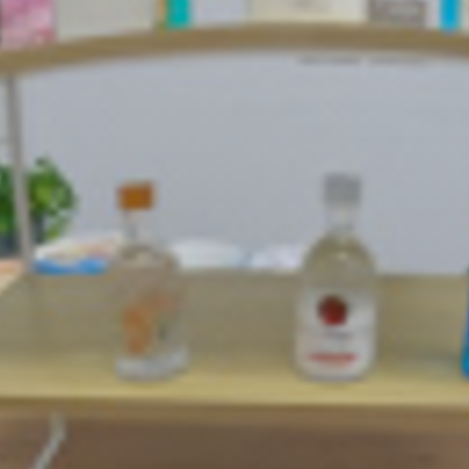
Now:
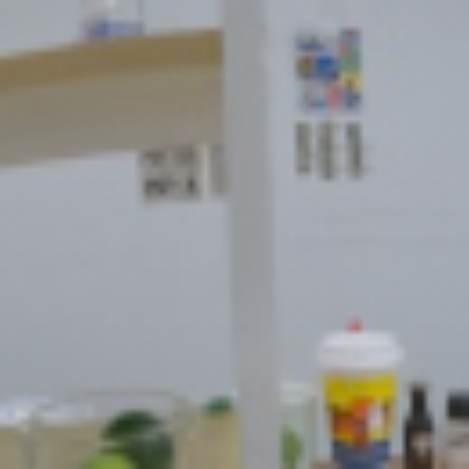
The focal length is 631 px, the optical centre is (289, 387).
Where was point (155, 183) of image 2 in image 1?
hidden
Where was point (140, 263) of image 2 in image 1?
[293, 119]
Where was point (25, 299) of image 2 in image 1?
[173, 146]
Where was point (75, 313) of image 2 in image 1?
[224, 163]
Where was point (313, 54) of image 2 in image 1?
out of view
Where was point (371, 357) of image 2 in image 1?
out of view
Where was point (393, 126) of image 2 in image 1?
out of view
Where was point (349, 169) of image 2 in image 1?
out of view
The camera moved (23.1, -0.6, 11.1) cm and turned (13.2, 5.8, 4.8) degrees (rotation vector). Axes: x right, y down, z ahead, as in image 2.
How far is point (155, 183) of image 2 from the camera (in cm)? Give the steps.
Match in image 1: hidden, so can't triangulate
Estimated depth ≈ 187.4 cm
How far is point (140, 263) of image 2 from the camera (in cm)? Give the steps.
Match in image 1: (293, 119)
Lens distortion: too large to triangulate
Estimated depth ≈ 193.3 cm
